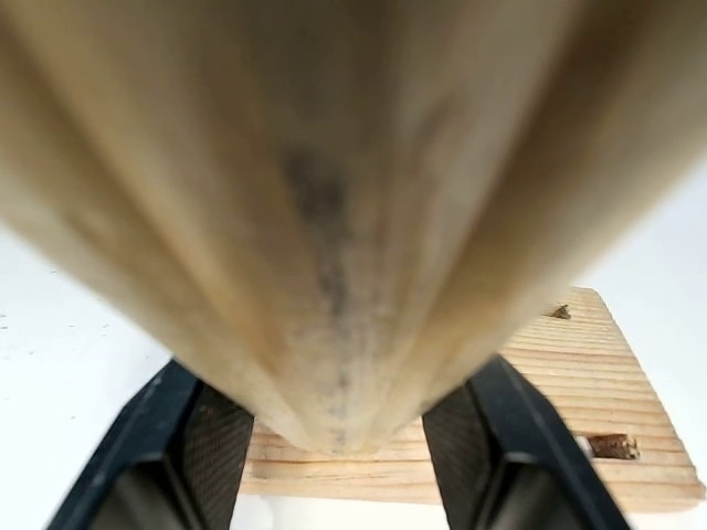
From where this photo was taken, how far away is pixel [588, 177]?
around 47mm
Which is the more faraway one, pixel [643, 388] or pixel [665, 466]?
pixel [643, 388]
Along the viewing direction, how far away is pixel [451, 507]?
around 74mm
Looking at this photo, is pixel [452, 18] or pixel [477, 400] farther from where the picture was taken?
pixel [477, 400]
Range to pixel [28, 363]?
around 169mm
